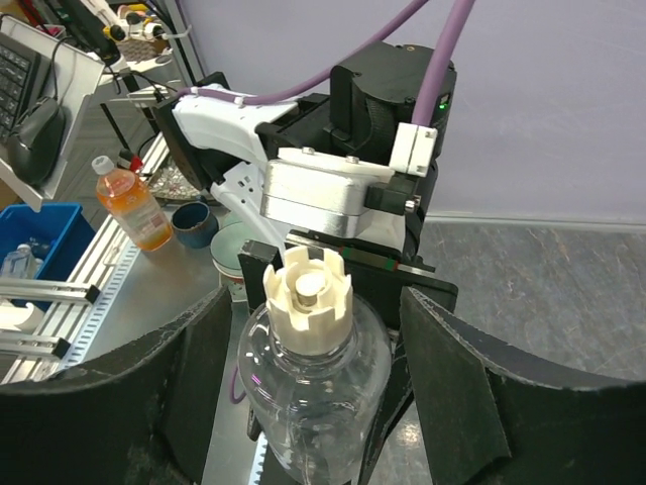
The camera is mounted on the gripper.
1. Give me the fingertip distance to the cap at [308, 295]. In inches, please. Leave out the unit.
0.7
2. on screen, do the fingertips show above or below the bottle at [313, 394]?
Above.
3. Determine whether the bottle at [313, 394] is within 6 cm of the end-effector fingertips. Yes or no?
Yes.
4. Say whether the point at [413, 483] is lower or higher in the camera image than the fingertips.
Lower.
